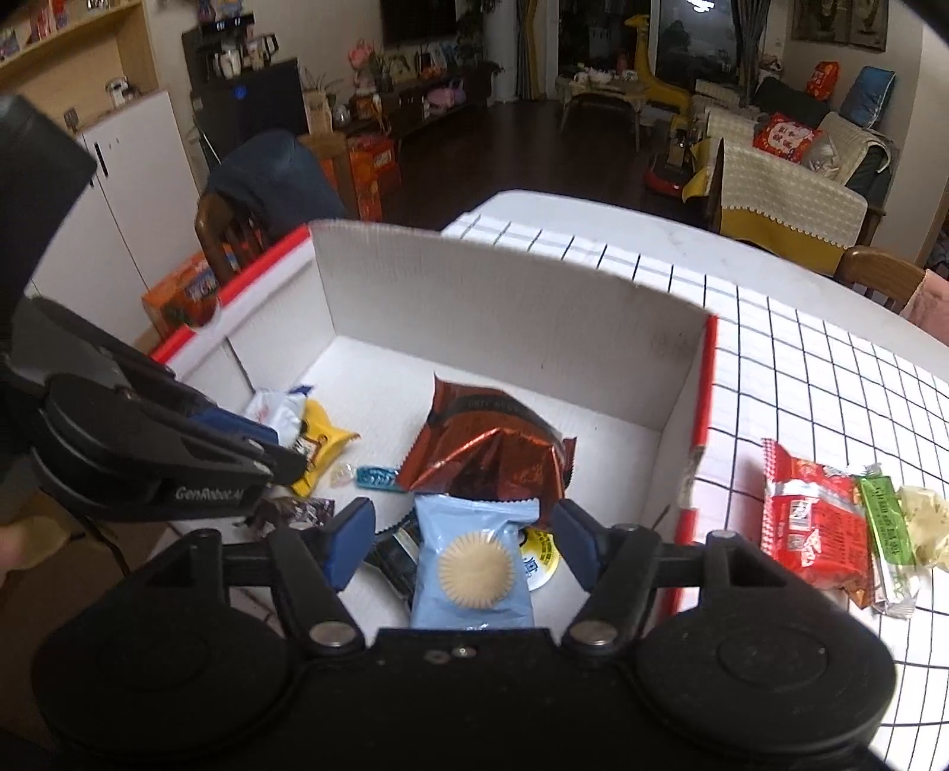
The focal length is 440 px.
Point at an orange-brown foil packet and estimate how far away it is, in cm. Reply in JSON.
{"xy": [482, 445], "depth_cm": 20.8}
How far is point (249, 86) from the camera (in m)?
1.43
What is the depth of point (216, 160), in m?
1.59
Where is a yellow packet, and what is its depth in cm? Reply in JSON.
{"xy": [321, 440], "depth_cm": 26.9}
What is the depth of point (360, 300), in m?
0.33
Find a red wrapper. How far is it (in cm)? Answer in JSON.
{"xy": [815, 520], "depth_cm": 19.5}
